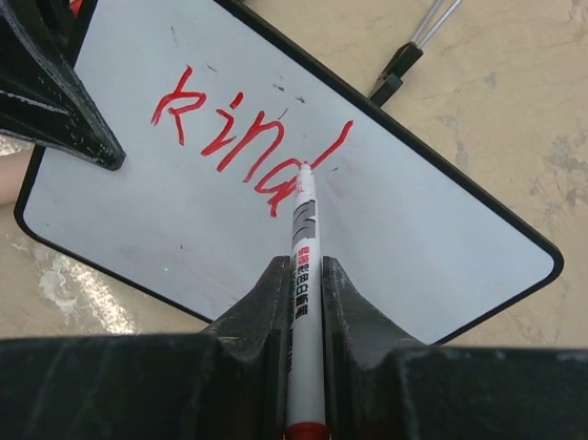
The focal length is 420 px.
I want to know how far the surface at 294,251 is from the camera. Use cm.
14.2 centimetres
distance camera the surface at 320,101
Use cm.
19.2 centimetres
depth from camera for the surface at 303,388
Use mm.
92 millimetres
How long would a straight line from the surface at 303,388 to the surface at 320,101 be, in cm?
13.7 centimetres
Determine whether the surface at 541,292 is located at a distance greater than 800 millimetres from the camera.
No
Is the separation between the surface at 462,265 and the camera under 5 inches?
No
